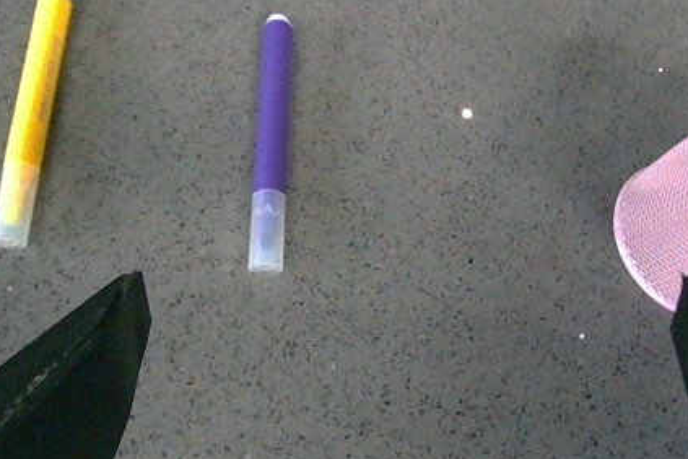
| the purple pen at <277, 36> offset left or right | 4.2 cm left |
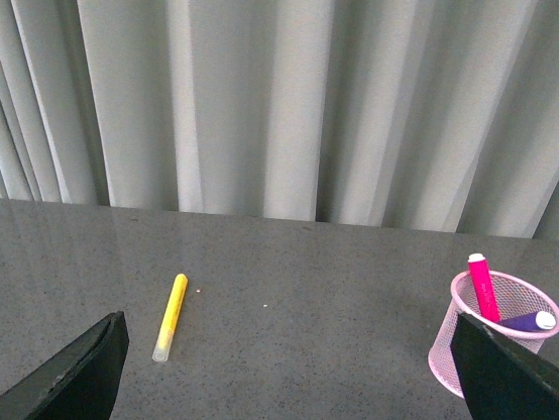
| the purple pen at <539, 321> offset left or right | 23.6 cm right |
